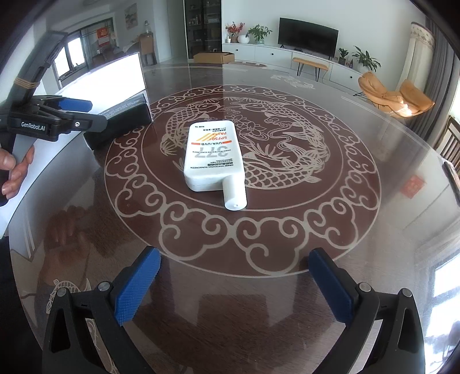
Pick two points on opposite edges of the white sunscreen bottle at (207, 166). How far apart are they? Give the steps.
True size ≈ 4.5 cm
Edge pixels: (183, 168), (243, 164)
Apparent size = √((243 − 183)² + (168 − 164)²) = 60 px
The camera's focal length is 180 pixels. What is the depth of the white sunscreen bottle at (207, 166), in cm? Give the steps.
Depth = focal length × true size / apparent size = 180 × 4.5 / 60 = 13.5 cm
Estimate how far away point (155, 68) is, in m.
0.483
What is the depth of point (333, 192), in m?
0.142
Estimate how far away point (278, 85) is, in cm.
30.8
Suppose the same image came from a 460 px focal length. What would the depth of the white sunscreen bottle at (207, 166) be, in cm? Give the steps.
Depth = focal length × true size / apparent size = 460 × 4.5 / 60 = 34.5 cm
